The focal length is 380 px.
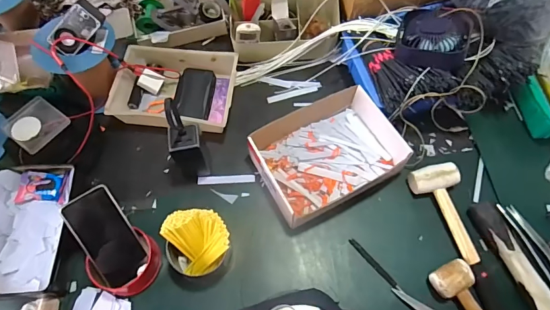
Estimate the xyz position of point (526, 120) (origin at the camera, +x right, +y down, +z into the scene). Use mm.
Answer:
(500, -69, 769)

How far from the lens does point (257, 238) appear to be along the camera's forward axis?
0.681m

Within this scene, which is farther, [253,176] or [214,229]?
[253,176]

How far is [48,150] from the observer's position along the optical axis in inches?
28.35

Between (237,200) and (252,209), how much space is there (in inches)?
1.28

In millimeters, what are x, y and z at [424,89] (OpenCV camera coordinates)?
(264, -116, 672)

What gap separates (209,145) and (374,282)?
39.3cm

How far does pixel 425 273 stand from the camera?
65.4cm

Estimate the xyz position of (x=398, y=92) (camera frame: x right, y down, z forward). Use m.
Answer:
(0.224, -0.115, 0.690)

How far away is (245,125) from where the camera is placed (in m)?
0.795

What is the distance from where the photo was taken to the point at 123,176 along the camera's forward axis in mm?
739

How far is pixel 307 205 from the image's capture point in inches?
27.37

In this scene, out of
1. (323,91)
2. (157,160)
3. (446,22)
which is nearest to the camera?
(446,22)

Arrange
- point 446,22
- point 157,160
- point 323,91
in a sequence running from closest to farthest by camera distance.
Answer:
1. point 446,22
2. point 157,160
3. point 323,91

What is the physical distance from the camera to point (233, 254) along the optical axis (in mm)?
665

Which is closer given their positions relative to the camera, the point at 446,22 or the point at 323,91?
the point at 446,22

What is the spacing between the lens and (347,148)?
722 millimetres

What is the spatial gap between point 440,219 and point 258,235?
0.326 m

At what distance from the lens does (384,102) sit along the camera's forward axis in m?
0.690

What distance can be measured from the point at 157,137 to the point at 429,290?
56.8cm

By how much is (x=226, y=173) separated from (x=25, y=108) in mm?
446

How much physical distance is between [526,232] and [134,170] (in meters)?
0.721

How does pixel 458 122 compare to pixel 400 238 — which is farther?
pixel 458 122
